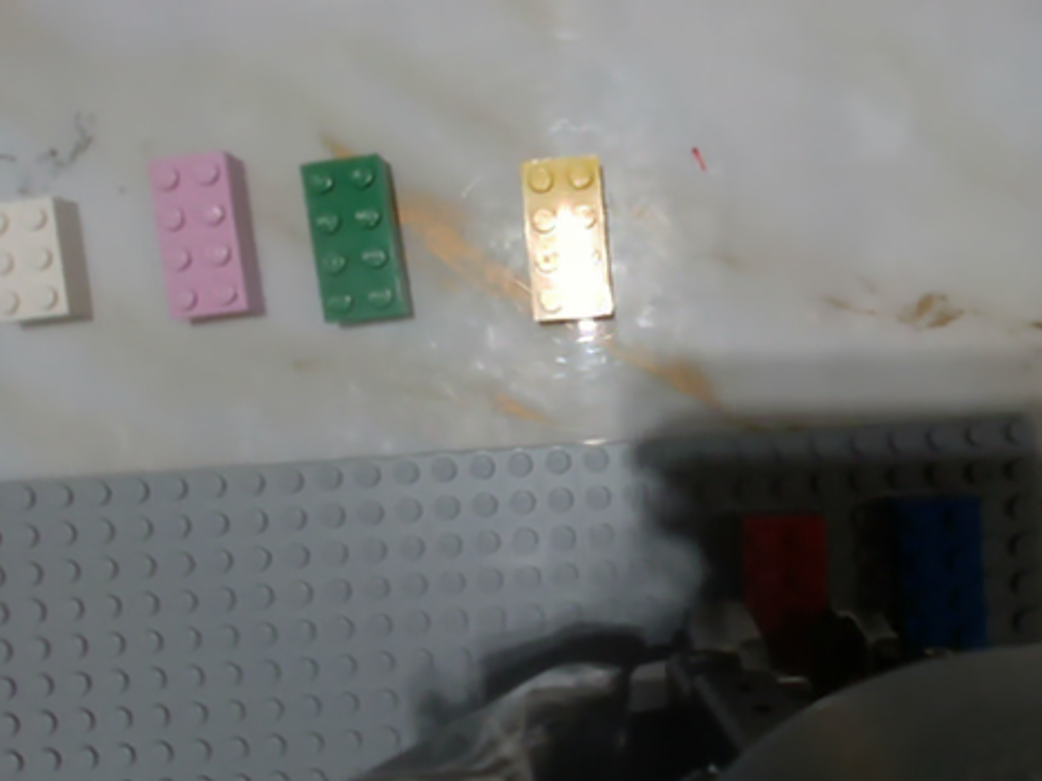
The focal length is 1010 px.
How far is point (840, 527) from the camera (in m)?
0.21
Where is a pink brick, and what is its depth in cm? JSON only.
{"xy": [199, 181], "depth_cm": 20.2}
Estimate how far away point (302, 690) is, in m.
0.21
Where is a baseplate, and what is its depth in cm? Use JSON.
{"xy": [184, 634], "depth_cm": 21.4}
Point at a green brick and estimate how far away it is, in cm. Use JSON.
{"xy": [353, 219], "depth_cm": 20.4}
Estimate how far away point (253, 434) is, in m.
0.21
